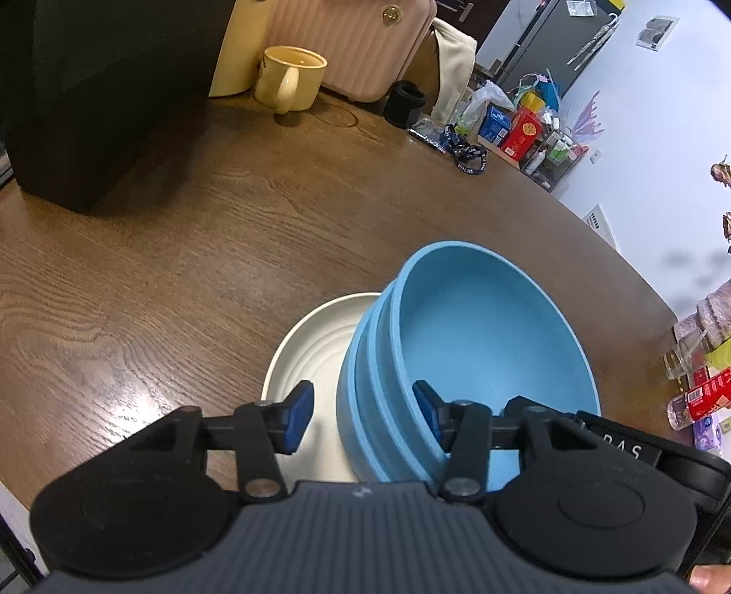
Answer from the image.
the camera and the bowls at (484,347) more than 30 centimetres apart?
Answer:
No.
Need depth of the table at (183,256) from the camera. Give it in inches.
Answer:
10.1 inches.
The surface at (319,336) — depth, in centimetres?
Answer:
23.0 centimetres.
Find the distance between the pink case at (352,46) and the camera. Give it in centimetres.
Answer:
42.5 centimetres.
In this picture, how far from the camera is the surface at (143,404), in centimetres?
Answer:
18.7 centimetres.
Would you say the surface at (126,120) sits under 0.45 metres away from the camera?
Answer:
Yes.
